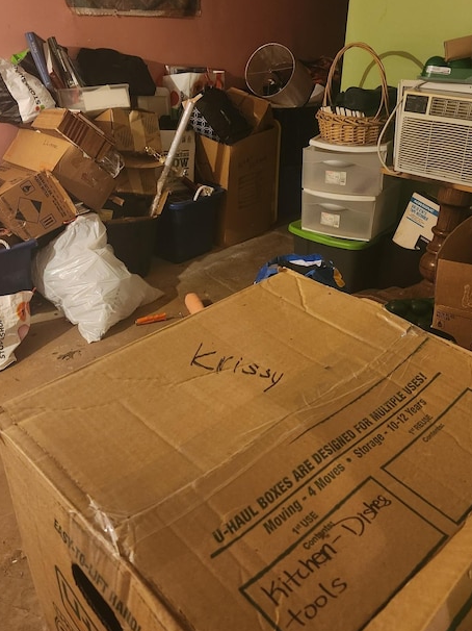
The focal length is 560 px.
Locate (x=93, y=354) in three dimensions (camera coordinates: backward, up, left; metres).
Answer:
(-2.61, -0.18, 0.66)

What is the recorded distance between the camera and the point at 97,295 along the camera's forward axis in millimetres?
2691

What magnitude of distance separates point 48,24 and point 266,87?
1574mm

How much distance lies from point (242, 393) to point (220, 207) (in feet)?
9.52

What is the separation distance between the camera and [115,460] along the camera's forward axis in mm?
741

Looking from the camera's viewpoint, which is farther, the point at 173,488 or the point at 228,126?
the point at 228,126

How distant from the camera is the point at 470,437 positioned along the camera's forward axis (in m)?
0.78

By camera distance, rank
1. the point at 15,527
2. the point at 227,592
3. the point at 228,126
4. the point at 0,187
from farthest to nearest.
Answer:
the point at 228,126 > the point at 0,187 > the point at 15,527 > the point at 227,592

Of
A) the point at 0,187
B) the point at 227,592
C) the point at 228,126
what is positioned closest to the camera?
the point at 227,592

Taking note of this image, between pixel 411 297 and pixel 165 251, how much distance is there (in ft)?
5.09

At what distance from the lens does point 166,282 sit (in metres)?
3.28

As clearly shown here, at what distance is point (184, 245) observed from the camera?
3.48 meters

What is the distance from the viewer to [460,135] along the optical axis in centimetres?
224

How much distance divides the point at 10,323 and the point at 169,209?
1.26 metres

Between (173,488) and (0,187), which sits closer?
(173,488)

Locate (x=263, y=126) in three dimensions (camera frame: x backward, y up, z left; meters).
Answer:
(-3.68, 1.28, -0.19)

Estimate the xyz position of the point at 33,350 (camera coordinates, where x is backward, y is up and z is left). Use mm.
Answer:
(-2639, -158, 948)

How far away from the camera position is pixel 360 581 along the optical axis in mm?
616

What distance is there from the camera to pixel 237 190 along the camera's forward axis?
11.9 ft

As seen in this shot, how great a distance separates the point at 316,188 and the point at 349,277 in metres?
0.50

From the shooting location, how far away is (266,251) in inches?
146

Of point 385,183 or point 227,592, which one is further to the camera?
point 385,183

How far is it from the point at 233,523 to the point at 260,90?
3.77 meters
